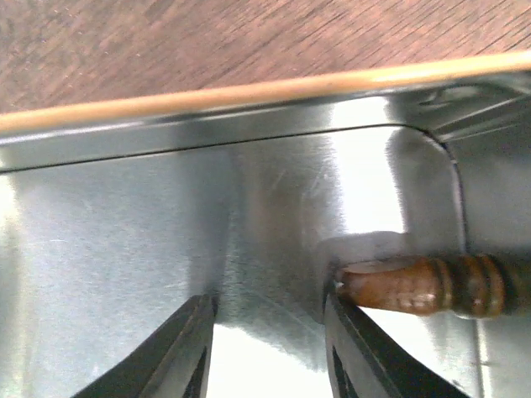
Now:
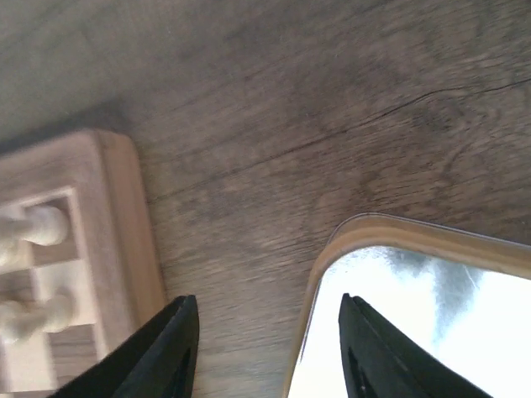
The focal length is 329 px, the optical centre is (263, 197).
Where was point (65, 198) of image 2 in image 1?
out of view
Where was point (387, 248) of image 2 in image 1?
out of view
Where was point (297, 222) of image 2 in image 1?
out of view
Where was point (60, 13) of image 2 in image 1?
out of view
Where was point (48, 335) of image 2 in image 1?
out of view
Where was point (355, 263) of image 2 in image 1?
out of view
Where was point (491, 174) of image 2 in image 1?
[29, 93]
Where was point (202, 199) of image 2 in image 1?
out of view
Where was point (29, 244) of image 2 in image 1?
out of view
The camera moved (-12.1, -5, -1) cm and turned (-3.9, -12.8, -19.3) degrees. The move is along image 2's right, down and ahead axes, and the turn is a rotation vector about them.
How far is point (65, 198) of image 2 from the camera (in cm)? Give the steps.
Same point in image 1: out of view, so can't triangulate
Depth ≈ 14.9 cm
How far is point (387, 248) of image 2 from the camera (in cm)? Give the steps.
Same point in image 1: out of view, so can't triangulate
Depth ≈ 13.2 cm
